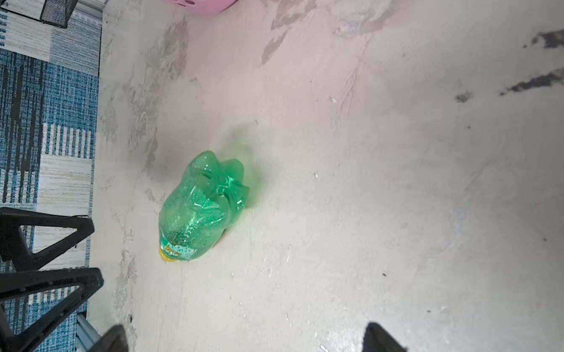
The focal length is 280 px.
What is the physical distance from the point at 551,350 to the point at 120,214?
53.3 cm

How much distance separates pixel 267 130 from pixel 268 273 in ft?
0.38

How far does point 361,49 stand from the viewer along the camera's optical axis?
0.663ft

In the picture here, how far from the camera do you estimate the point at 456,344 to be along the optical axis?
0.16 meters

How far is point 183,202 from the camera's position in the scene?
22.3 cm

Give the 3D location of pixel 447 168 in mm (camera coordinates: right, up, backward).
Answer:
(87, 4, -166)

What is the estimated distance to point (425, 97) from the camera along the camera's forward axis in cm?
17.5

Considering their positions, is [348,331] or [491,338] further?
[348,331]

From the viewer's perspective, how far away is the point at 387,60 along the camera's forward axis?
190 millimetres

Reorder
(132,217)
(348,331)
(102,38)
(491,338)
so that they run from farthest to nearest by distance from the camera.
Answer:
(102,38)
(132,217)
(348,331)
(491,338)

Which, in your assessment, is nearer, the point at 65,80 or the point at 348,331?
the point at 348,331

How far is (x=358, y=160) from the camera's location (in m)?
0.20

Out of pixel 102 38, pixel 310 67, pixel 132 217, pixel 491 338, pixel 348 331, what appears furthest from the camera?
pixel 102 38

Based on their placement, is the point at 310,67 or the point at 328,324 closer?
the point at 328,324

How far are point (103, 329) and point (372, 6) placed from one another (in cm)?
63.1

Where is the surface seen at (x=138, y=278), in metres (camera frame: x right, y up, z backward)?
(-0.226, -0.150, -0.415)

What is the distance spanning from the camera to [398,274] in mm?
178

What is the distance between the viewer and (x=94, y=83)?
0.69m

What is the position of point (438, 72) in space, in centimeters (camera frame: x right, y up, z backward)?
(8.5, 5.4, -17.1)

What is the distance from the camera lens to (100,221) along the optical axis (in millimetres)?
560

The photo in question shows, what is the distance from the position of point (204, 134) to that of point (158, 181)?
0.410 feet

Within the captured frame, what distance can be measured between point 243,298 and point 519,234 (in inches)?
7.90

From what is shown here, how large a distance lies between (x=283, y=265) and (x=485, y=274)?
0.420ft
